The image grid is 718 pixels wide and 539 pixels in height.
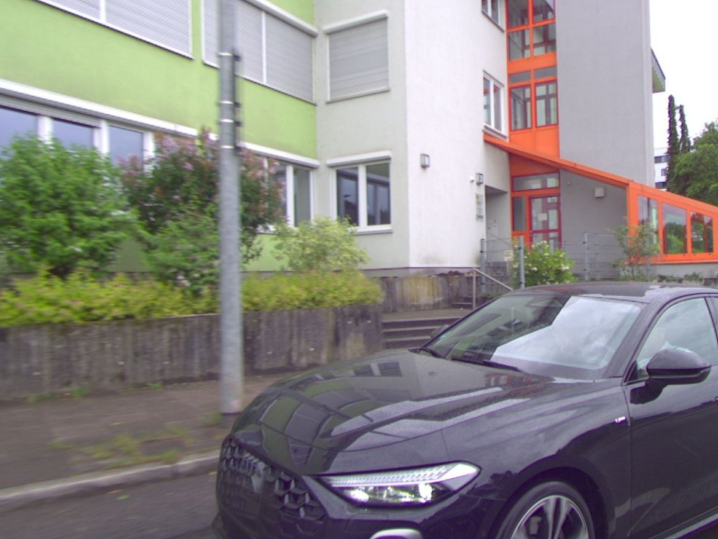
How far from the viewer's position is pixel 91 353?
711 centimetres

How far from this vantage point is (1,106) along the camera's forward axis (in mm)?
10165

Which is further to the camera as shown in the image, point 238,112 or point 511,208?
point 511,208

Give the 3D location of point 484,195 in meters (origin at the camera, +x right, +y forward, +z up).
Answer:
(3.76, 17.75, 2.09)

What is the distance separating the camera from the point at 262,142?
14.0 meters

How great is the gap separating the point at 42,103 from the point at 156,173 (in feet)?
7.48

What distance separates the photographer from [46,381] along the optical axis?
22.5 ft

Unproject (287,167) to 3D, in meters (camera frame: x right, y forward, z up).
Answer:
(-1.67, 14.83, 2.34)

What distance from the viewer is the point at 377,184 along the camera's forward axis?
17.9m

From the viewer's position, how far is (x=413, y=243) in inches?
556

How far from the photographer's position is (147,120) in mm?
11499

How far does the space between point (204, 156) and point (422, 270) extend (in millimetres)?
6282

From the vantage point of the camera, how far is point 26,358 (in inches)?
266

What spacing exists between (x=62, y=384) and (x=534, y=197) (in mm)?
18089

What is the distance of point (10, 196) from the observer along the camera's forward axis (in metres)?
7.76

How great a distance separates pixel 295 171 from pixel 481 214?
5500 mm

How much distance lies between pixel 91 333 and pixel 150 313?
74 centimetres

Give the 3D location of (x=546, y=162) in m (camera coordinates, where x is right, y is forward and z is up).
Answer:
(5.96, 18.81, 3.27)

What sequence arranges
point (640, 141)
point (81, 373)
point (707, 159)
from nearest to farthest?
point (81, 373) < point (640, 141) < point (707, 159)

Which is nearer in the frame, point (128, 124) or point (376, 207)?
point (128, 124)

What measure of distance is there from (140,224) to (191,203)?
127cm

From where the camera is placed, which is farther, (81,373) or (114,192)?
(114,192)

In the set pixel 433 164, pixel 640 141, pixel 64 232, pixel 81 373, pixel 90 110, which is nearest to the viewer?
pixel 81 373
